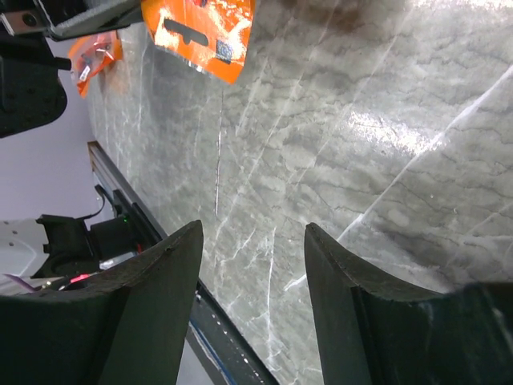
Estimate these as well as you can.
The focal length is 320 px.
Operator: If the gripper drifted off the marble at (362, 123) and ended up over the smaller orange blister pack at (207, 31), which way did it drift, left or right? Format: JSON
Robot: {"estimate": "left"}
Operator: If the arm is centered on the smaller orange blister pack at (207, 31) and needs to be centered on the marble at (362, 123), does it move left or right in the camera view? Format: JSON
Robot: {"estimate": "right"}
